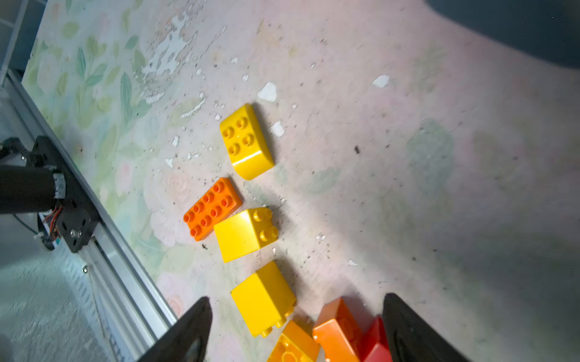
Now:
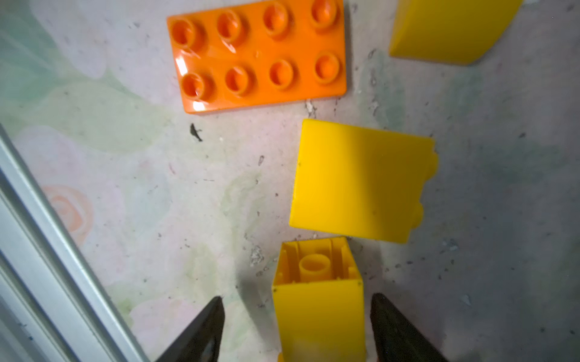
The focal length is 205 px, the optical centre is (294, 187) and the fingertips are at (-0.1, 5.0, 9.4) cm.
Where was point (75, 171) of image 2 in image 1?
[174, 286]
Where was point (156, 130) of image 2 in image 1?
[193, 253]
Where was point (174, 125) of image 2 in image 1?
[197, 248]
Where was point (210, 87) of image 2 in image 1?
[199, 229]
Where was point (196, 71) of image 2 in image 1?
[193, 226]
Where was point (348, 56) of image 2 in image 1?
[237, 191]
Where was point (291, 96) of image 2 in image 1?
[221, 217]
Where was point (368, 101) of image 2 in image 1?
[251, 199]
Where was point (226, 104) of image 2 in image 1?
[205, 232]
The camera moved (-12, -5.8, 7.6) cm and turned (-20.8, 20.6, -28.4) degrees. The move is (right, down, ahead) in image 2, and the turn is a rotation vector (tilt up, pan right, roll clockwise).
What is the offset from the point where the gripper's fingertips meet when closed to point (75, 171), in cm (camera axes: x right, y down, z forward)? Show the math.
In image 1: (174, 286)
Lens distortion: small, but non-square pixels can throw off triangulation
Estimated depth ≈ 9.8 cm
Right of the camera = (x − centre x) × depth ÷ focal length = (75 − 294) × 9.8 ÷ 205 = -10.5 cm
Down from the camera = (y − centre y) × depth ÷ focal length = (171 − 187) × 9.8 ÷ 205 = -0.8 cm
Offset = (right, down, depth) − fingertips = (-10.5, -0.8, 9.8) − (-0.1, 5.0, 9.4) = (-10.4, -5.8, 0.4) cm
Between the fingers? no
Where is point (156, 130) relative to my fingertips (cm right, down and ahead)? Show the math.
In image 1: (193, 253)
Lens distortion: small
Without the rotation = (193, 253) rotated by (20.8, -20.6, 28.4) degrees = (71, 92)
Shift in x = 71 − 156 = -85 px
Pixels from centre = 71 − 294 = -223 px
Depth = (focal length × move right − pixels from centre × move ahead) ÷ shift = (205 × (-12) − (-223) × 7.6) ÷ (-85) = (-2460 − (-1694.8)) ÷ (-85) = -765.2 ÷ (-85) = 9.0 cm
Right of the camera = (x − centre x) × depth ÷ focal length = (156 − 294) × 9.0 ÷ 205 = -6.1 cm
Down from the camera = (y − centre y) × depth ÷ focal length = (130 − 187) × 9.0 ÷ 205 = -2.5 cm
Offset = (right, down, depth) − fingertips = (-6.1, -2.5, 9.0) − (-0.1, 5.0, 9.4) = (-6.0, -7.5, -0.4) cm
Between the fingers? no
